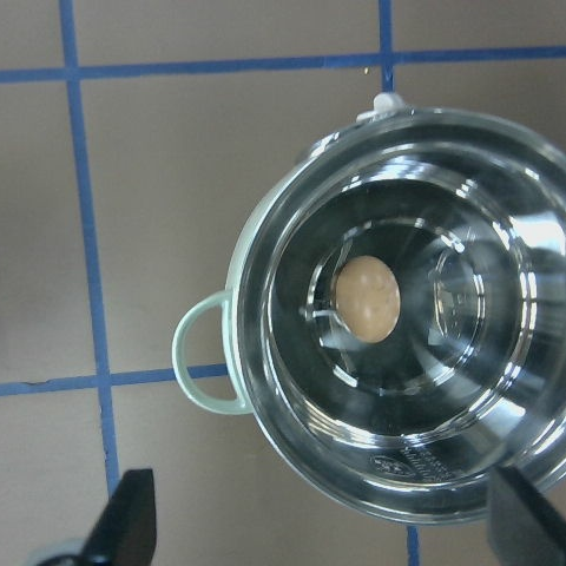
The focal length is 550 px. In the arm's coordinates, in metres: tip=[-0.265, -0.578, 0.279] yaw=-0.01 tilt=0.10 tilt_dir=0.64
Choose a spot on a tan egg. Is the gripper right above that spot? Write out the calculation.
Tan egg: at (368, 295)
Where the gripper would land: (276, 372)
Offset right in the picture ≈ 0.070 m
Offset up in the picture ≈ 0.039 m
Picture right, in the arm's axes = (cos(yaw), sin(yaw)) = (cos(-0.01), sin(-0.01)) = (1.000, -0.010)
Picture up, in the arm's axes = (-sin(yaw), cos(yaw)) = (0.010, 1.000)
Move = offset right · picture right + offset up · picture up = 0.070 · (1.000, -0.010) + 0.039 · (0.010, 1.000) = (0.070, 0.038) m
Goal = tip + move = (-0.265, -0.578) + (0.070, 0.038) = (-0.195, -0.540) m
Distance to move = √(0.070² + 0.038²) = 0.080 m
Lined up (within 0.02 m)? 0.080 ≥ 0.02, so no
